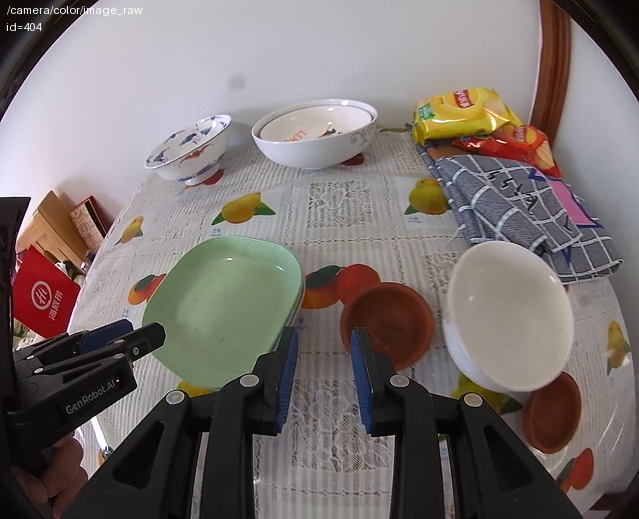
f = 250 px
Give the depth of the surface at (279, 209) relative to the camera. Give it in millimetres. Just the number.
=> 303
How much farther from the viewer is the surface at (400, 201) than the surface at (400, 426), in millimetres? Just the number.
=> 223
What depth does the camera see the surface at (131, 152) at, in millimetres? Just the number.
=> 435
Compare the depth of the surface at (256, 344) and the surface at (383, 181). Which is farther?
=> surface at (383, 181)
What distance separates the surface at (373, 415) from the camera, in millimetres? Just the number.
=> 66
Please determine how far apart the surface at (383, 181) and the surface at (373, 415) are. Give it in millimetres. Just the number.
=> 302
